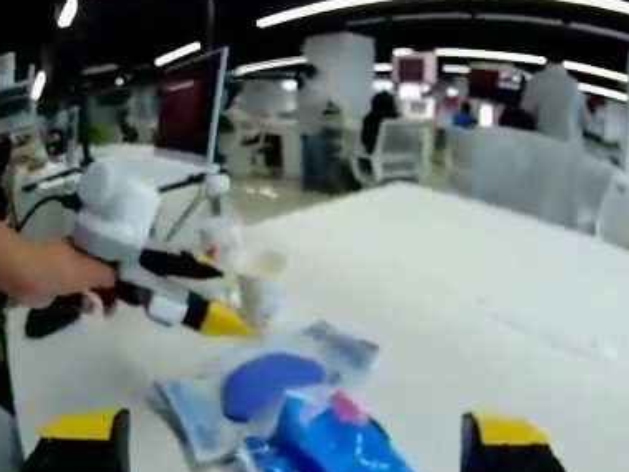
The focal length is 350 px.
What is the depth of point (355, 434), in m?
0.24
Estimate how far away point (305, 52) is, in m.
4.88
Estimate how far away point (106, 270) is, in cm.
26.5
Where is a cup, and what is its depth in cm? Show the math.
Location: (257, 300)
Opposite edges: (262, 249), (262, 328)
Apparent size = 328 − 249 = 79 px
True size ≈ 10.3 cm
Depth = focal length × true size ÷ apparent size = 350 × 10.3 ÷ 79 = 45.6 cm
